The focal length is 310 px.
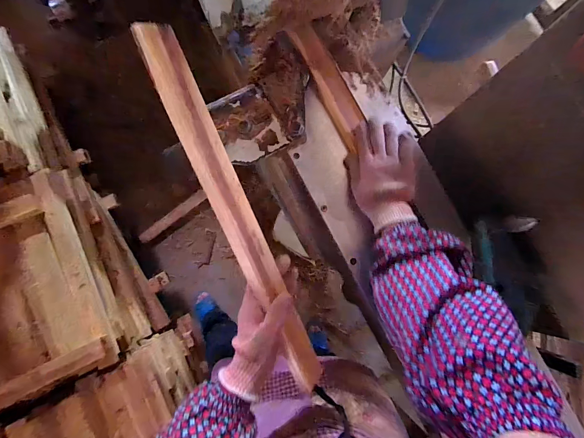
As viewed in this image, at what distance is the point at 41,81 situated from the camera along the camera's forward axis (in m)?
1.055

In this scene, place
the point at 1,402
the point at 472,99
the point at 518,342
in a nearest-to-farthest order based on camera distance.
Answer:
the point at 518,342, the point at 472,99, the point at 1,402

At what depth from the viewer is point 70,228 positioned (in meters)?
0.793

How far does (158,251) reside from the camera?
1317mm

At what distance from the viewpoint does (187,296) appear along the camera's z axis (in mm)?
1264

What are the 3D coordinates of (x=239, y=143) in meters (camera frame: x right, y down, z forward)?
(-0.086, -0.124, 0.503)

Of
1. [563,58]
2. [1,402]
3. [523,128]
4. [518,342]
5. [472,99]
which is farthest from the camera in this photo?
[1,402]

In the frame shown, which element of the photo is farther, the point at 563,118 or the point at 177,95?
the point at 563,118

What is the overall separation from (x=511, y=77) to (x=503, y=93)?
2.4 cm

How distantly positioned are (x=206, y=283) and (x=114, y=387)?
74.4cm

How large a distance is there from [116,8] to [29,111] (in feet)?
1.620

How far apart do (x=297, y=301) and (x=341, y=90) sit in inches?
37.36

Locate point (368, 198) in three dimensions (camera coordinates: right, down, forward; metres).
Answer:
(0.118, -0.032, 0.476)

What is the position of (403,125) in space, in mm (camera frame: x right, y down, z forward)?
(186, -157, 515)

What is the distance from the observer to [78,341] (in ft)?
2.460

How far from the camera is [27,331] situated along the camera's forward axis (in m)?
0.778

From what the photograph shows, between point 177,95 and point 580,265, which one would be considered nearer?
point 177,95

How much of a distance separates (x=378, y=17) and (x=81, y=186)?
37.73 inches

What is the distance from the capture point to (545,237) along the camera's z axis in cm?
48.3

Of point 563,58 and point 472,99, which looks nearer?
point 563,58

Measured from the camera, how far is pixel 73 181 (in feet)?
2.974

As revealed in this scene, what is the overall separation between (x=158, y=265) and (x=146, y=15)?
926mm

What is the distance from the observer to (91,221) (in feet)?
2.986
